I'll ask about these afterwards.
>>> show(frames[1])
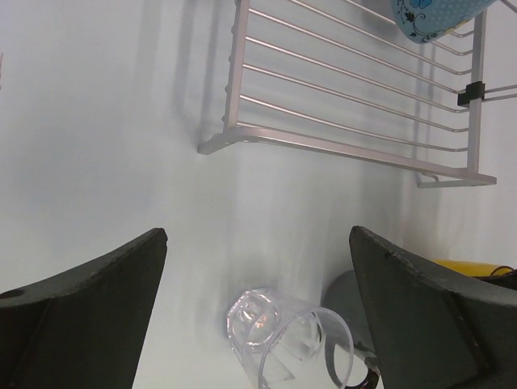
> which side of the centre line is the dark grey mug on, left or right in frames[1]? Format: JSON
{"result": "right"}
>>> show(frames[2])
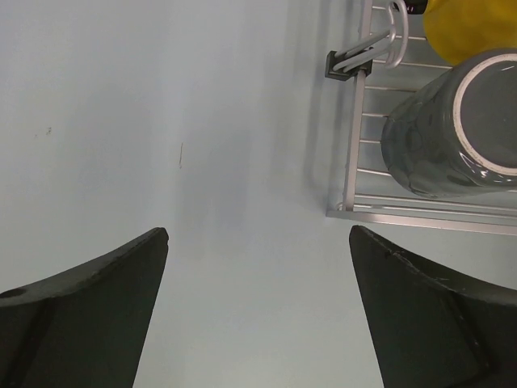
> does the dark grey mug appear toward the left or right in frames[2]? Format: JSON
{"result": "right"}
